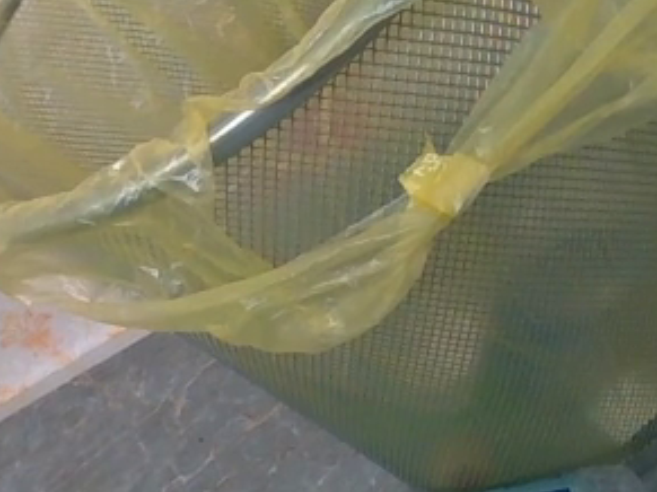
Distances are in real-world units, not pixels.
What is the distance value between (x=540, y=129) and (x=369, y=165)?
4.2 cm

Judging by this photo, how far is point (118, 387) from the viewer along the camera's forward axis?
0.66 metres

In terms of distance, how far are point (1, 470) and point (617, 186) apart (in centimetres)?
56.1

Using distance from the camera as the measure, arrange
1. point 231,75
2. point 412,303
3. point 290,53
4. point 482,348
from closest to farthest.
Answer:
point 290,53 < point 412,303 < point 482,348 < point 231,75

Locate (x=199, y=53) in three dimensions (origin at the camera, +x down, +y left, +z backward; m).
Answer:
(-0.097, 0.066, -0.450)

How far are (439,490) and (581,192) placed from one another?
0.18 meters

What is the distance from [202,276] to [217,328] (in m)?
0.02

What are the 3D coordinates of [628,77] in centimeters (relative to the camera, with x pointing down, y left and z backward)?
(-4.1, -7.2, -23.2)

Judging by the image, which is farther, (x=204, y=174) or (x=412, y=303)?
(x=412, y=303)

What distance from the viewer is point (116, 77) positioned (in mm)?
420

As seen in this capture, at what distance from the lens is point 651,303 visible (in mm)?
346

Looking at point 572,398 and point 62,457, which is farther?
point 62,457

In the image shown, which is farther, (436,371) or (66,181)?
(66,181)

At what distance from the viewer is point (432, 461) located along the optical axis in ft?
1.26

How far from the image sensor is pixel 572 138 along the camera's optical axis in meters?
0.23

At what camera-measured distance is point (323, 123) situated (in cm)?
21.8

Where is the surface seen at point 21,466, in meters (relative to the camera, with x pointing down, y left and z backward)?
(0.176, 0.246, -0.671)

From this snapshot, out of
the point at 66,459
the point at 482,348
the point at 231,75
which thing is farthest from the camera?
the point at 66,459

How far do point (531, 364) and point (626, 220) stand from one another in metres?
0.06

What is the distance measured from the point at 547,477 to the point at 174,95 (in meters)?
0.25

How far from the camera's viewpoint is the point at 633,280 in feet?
1.09

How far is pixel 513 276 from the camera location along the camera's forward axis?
0.973 feet

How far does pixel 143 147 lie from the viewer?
8.90 inches
